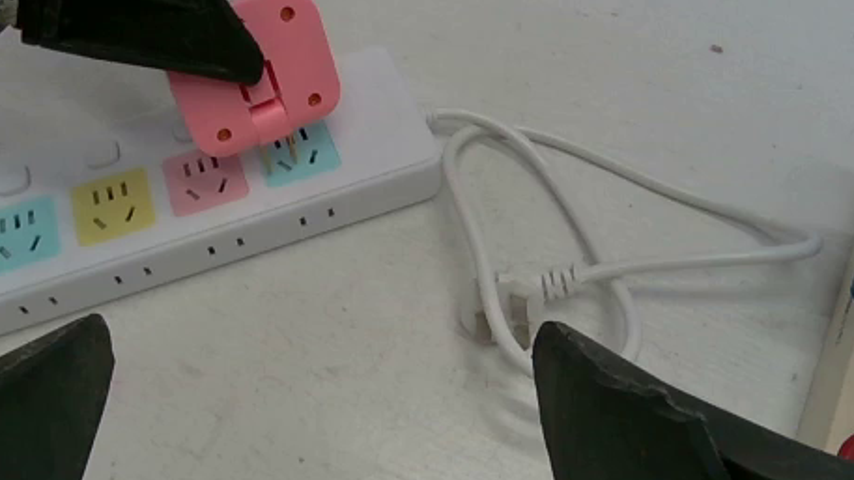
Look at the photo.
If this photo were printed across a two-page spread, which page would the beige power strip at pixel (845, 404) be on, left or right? right
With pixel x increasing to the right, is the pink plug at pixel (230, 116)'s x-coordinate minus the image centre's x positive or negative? negative
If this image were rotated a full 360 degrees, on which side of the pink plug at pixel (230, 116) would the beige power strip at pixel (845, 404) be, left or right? right
